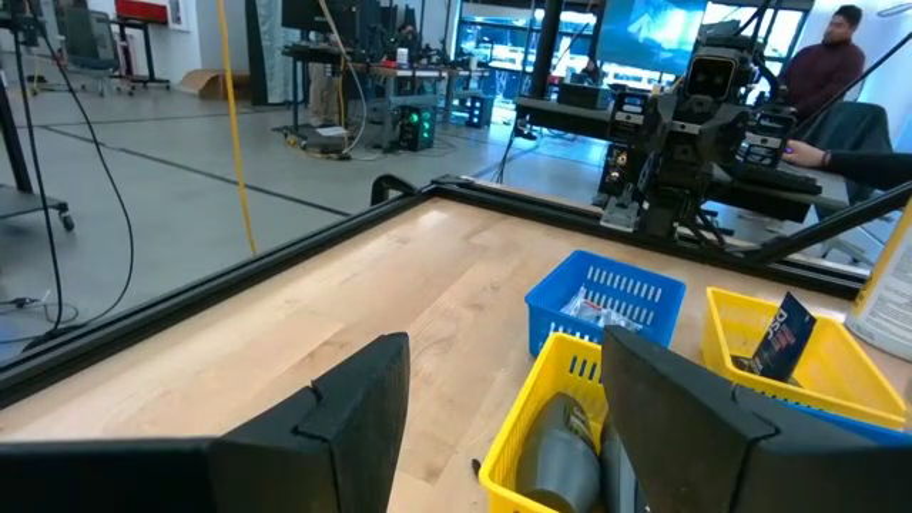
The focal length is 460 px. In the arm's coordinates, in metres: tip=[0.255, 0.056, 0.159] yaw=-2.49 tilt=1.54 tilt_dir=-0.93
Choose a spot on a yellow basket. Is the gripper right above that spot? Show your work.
Yellow basket: at (837, 379)
Going straight down, the gripper lands: below the picture
Error right in the picture ≈ 0.320 m
Error up in the picture ≈ 0.216 m
Picture right, in the arm's axes = (cos(yaw), sin(yaw)) = (cos(-2.49), sin(-2.49)) = (-0.795, -0.606)
Picture up, in the arm's axes = (-sin(yaw), cos(yaw)) = (0.606, -0.795)
Move = error right × picture right + error up × picture up = 0.320 × (-0.795, -0.606) + 0.216 × (0.606, -0.795) = (-0.124, -0.366) m
Target = tip + move = (0.255, 0.056) + (-0.124, -0.366) = (0.131, -0.310) m
Length of the move = √((-0.124)² + (-0.366)²) = 0.386 m
Lined up (within 0.02 m)? 0.386 ≥ 0.02, so no
